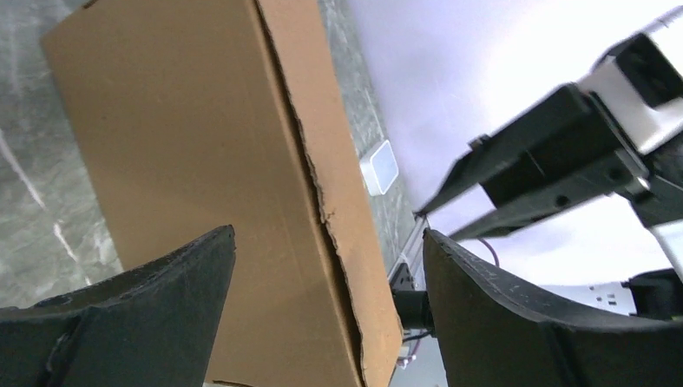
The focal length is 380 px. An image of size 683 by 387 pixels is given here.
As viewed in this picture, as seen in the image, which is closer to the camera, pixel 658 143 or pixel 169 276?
pixel 169 276

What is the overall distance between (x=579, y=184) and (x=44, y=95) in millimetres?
354

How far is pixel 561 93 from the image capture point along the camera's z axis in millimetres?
224

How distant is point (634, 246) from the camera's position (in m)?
0.70

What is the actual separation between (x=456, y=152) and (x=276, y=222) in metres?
0.65

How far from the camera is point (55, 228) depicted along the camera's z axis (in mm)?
246

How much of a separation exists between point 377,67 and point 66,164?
607mm

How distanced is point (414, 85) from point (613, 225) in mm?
467

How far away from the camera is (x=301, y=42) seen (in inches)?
7.58

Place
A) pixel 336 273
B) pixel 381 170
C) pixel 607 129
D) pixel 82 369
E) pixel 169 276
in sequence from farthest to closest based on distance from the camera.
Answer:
pixel 381 170
pixel 607 129
pixel 336 273
pixel 169 276
pixel 82 369

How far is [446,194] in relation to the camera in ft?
0.82

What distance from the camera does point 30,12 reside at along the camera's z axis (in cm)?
25.2

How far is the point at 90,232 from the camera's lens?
264 millimetres

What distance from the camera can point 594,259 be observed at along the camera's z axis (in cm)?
74.7

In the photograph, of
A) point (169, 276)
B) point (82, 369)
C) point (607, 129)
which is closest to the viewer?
point (82, 369)

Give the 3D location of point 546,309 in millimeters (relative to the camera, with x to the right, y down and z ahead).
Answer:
(40, 22, 72)

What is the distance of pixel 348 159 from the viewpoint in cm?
21.7

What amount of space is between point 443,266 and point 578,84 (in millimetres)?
183

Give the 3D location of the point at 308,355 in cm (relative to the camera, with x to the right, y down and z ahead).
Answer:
(-1.8, 9.0, 20.9)

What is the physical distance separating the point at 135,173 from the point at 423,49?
2.033ft

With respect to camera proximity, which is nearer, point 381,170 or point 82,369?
point 82,369

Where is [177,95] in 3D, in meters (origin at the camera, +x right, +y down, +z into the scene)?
(-0.090, -0.054, 0.205)

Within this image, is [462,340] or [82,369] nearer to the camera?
[82,369]
